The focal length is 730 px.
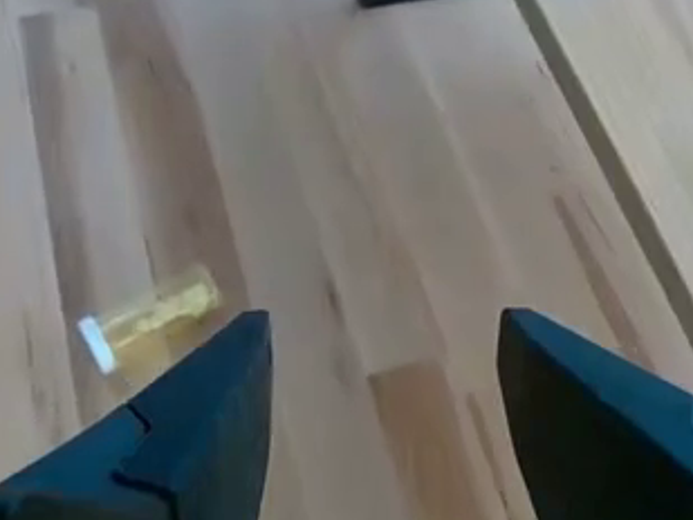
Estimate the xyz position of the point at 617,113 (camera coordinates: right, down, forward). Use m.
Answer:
(0.096, -0.052, 0.256)

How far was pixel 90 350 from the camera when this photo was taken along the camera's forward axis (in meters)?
0.335

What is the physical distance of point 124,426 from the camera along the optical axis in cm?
6.9

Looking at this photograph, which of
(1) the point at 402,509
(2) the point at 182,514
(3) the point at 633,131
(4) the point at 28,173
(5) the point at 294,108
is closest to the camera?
(2) the point at 182,514

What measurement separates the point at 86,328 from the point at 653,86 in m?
0.251

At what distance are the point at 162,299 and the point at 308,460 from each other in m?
0.102

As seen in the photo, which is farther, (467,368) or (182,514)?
(467,368)

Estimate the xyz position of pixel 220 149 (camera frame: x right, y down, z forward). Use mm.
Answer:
(-68, -60, 387)

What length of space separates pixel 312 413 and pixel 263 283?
6.8cm

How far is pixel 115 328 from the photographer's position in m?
0.340

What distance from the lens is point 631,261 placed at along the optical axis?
1.328ft

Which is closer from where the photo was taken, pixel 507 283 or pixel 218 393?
pixel 218 393

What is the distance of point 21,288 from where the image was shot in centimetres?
34.0

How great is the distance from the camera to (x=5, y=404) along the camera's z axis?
320mm

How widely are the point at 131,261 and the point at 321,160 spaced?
11.5 centimetres

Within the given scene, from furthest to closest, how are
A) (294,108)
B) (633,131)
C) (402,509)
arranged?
1. (294,108)
2. (402,509)
3. (633,131)

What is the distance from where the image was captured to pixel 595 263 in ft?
1.312

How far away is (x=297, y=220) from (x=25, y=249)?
13.4 cm

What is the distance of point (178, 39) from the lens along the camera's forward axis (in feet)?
1.346

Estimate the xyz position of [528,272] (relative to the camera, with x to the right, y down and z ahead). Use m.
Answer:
(0.096, 0.006, 0.390)

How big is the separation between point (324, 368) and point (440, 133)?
0.506 ft

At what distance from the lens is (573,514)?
0.278 ft

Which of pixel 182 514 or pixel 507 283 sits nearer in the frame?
pixel 182 514
